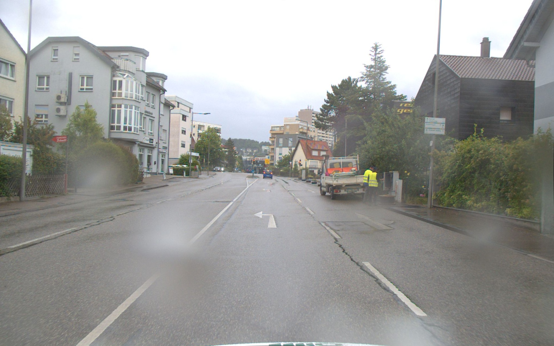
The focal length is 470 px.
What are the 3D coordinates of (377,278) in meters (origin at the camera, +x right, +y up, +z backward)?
(1.41, -1.52, -6.82)

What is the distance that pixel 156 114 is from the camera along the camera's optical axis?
177ft

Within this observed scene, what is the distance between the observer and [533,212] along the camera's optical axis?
12398 mm

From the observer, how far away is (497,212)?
1447 cm

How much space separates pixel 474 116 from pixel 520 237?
18823 millimetres

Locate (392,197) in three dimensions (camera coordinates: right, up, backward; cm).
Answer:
(517, -121, -2162)

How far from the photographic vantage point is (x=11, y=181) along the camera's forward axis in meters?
18.4

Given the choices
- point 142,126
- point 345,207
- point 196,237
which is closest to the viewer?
point 196,237

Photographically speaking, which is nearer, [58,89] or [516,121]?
[516,121]

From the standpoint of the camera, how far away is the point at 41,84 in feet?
149

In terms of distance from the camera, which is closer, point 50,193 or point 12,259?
point 12,259

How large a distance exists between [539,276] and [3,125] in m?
31.0

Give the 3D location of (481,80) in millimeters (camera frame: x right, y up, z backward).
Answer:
(12103, 5180, -28199)

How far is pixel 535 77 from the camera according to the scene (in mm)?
20708

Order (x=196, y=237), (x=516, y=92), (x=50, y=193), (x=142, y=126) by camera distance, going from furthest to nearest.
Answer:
(x=142, y=126)
(x=516, y=92)
(x=50, y=193)
(x=196, y=237)

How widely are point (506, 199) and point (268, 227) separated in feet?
23.3

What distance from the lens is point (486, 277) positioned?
6.92 meters

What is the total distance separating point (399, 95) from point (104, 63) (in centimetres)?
2781

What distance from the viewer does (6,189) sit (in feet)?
58.8

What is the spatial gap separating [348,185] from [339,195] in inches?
33.1

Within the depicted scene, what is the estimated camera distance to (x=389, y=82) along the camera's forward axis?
4466 centimetres

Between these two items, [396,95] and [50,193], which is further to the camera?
[396,95]

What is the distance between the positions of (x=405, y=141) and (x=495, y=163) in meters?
11.4
